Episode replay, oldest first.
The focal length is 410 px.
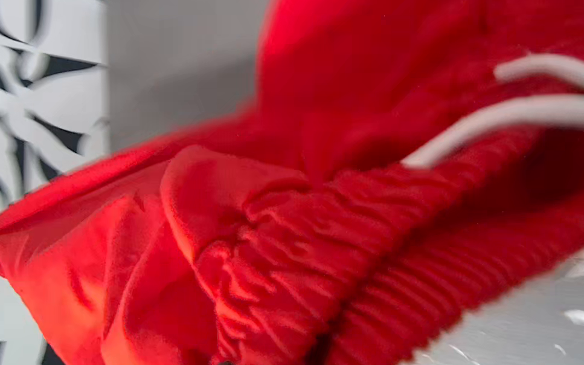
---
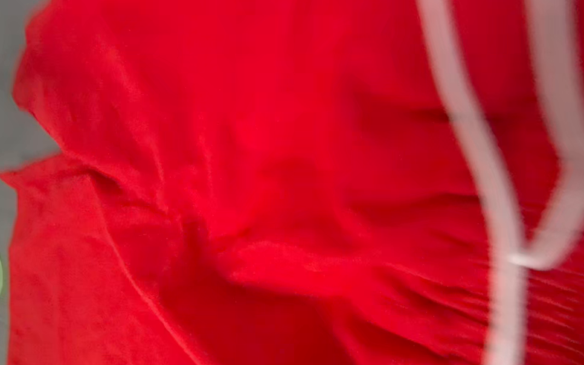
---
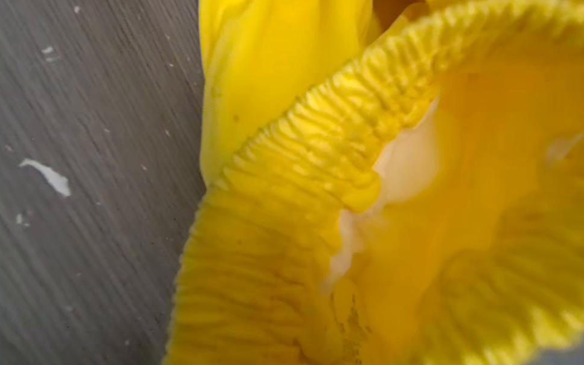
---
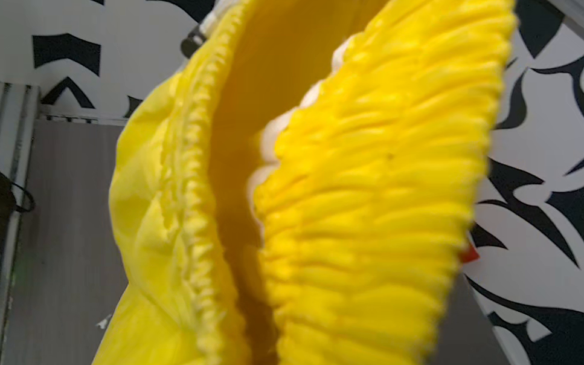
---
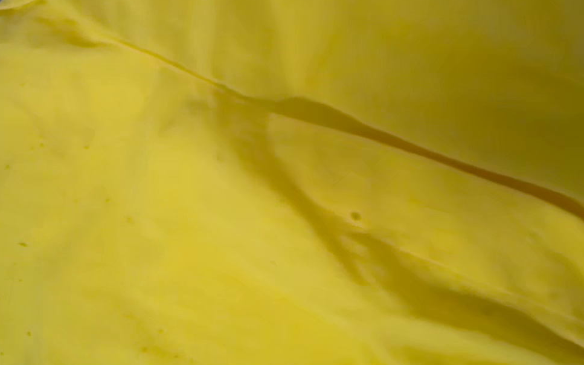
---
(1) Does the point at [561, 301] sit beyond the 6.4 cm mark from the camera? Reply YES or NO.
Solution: YES
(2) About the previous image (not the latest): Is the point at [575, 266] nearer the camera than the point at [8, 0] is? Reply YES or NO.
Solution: NO
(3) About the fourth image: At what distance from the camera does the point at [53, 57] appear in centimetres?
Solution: Roughly 62.0 cm from the viewpoint.
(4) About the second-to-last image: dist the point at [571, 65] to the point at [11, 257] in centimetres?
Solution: About 81.5 cm.
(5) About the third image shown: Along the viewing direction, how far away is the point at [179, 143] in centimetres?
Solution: About 15.1 cm from the camera.
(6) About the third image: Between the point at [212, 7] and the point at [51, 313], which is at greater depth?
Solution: The point at [212, 7], I'd say.
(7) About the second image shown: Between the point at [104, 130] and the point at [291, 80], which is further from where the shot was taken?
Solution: The point at [104, 130], I'd say.
